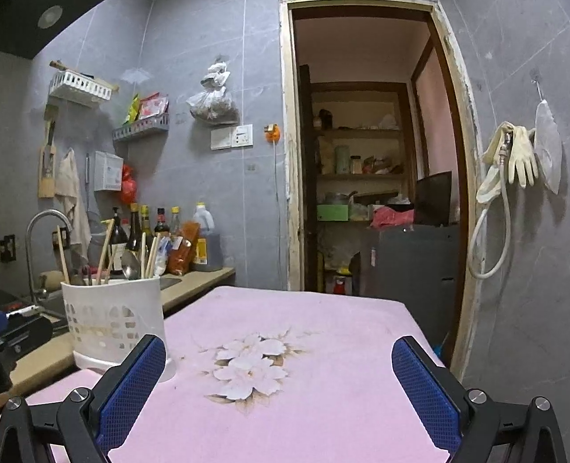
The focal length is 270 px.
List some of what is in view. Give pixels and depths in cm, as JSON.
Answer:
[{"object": "holder", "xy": [114, 317], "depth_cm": 27.1}]

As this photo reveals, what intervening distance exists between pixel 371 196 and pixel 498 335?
1.531 metres

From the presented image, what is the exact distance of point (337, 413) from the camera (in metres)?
0.227

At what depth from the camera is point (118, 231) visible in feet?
3.003

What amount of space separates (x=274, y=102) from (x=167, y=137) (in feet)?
1.582

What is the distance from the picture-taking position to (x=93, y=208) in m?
0.907

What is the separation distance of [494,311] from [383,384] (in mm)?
898

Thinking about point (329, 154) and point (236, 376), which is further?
point (329, 154)

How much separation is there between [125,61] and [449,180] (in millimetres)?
1739

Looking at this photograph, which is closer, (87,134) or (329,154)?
(87,134)

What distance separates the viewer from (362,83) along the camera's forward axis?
80.00 inches

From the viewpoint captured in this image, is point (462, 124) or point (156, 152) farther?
point (156, 152)

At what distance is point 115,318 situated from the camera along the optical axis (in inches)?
10.67

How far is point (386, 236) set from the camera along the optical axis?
4.164 feet

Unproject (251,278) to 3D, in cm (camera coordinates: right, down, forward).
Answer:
(-12.5, 17.8, 102.2)

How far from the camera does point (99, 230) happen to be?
935mm

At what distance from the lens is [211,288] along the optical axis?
0.850m

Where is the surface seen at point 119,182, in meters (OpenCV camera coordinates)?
(-0.687, -0.222, 0.981)
